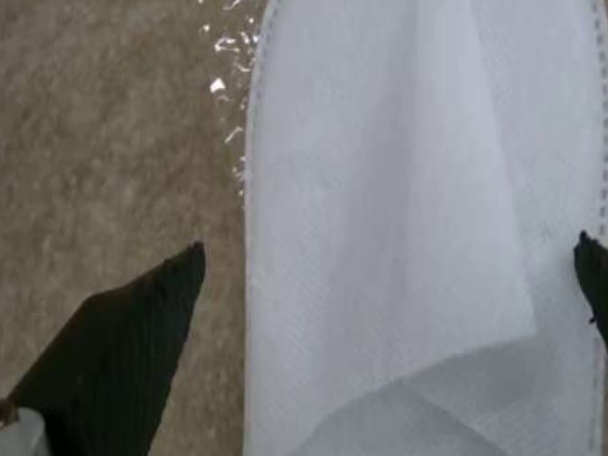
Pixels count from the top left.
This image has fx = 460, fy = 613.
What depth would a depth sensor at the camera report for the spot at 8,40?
21.8 cm
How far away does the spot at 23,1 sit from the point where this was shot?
22.1 cm
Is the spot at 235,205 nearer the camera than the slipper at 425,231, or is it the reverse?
The slipper at 425,231
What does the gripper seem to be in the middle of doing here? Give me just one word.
Grasping
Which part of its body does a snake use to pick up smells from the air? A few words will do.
Its forked tongue
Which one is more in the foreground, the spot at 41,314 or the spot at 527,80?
The spot at 527,80
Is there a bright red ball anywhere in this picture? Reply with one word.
No
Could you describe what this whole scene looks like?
A long white fabric item with a rounded, stitched edge lies on a mottled brown surface, with a loose fold of thin white material on top. Dark, ridged gripper fingers reach in from the lower left and the right edge. Near the top, bright glints of light show beside the white item.
